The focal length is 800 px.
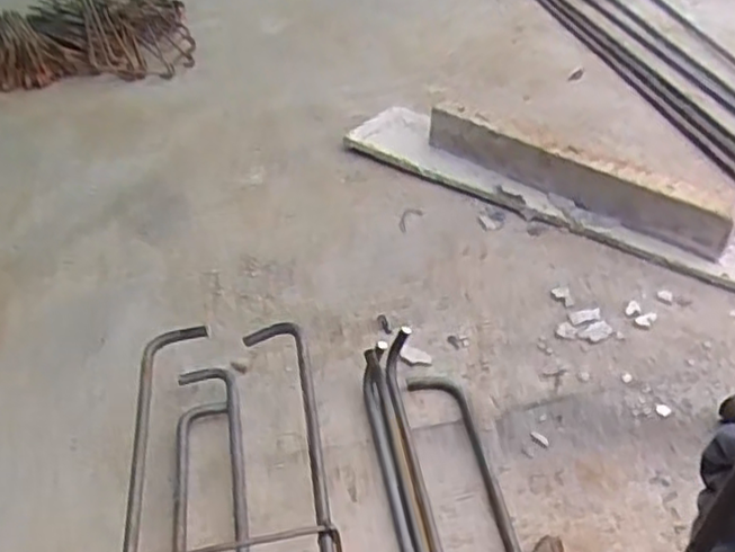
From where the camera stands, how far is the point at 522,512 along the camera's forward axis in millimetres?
620

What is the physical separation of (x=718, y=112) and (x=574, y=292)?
1.688 ft

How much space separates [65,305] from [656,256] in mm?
633

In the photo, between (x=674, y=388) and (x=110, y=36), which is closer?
(x=674, y=388)

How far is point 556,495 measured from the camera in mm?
631

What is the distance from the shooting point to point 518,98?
3.911 ft

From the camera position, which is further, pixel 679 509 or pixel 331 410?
pixel 331 410

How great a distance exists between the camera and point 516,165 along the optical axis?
96.3 cm

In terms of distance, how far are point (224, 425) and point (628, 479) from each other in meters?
0.338

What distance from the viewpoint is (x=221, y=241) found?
0.921 m

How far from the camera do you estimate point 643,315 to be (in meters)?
0.803

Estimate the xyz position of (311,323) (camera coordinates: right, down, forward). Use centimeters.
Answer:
(-5.6, 4.8, 79.4)

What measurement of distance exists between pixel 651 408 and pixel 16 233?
73.0 cm

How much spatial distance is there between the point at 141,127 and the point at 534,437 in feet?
2.358

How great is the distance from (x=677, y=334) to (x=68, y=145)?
0.810 m

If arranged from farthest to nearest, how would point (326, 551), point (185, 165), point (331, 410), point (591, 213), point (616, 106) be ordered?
1. point (616, 106)
2. point (185, 165)
3. point (591, 213)
4. point (331, 410)
5. point (326, 551)

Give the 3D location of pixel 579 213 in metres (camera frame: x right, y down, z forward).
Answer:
(0.244, -0.072, 0.921)

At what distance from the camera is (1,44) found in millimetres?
1252

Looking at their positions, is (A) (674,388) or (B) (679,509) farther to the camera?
(A) (674,388)

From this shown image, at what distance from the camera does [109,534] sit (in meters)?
0.600

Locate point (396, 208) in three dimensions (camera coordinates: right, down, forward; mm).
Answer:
(36, -82, 970)

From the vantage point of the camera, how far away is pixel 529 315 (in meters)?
0.801

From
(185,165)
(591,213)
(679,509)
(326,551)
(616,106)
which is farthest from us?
(616,106)
